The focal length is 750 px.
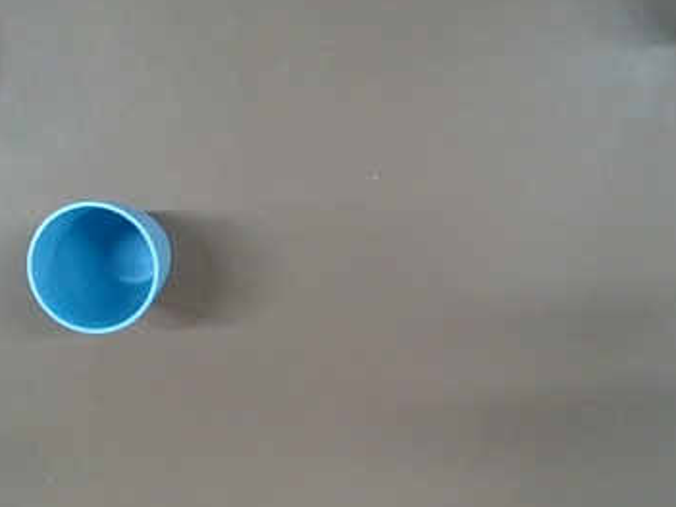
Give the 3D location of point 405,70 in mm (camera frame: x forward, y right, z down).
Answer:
(534, 47, -128)

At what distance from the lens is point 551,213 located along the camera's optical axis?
549 millimetres

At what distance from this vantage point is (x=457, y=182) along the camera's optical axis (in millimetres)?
544

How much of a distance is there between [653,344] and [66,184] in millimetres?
448

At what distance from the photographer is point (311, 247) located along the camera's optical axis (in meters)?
0.544

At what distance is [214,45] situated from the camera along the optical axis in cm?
52.6

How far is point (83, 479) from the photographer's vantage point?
21.91 inches

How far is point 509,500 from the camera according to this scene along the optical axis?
573 mm

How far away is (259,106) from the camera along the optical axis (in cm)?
53.2

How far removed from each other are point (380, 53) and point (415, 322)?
0.195 metres

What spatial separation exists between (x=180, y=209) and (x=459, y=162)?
0.203m

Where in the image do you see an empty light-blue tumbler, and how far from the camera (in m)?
(93,265), 0.517 m

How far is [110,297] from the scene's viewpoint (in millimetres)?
503

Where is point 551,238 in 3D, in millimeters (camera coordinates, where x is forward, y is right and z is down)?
(551, 154, -11)

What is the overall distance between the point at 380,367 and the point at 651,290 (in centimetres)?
20.7
